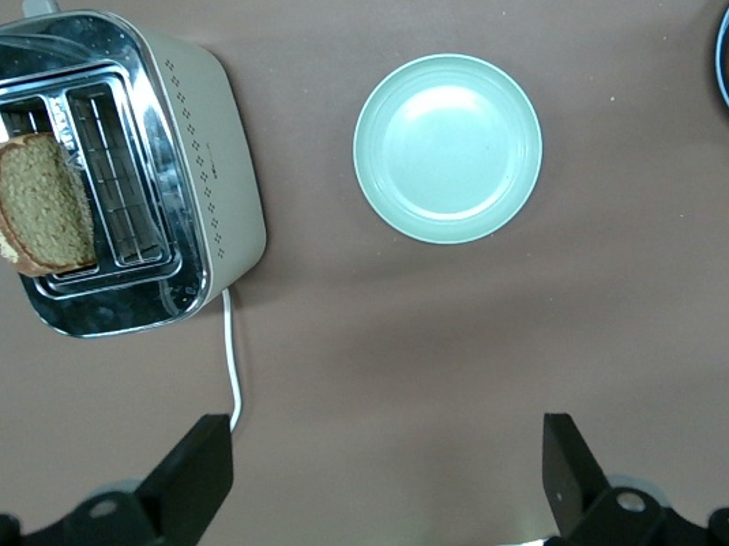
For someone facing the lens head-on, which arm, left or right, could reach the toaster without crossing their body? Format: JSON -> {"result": "right"}
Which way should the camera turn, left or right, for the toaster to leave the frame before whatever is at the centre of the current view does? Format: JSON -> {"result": "right"}
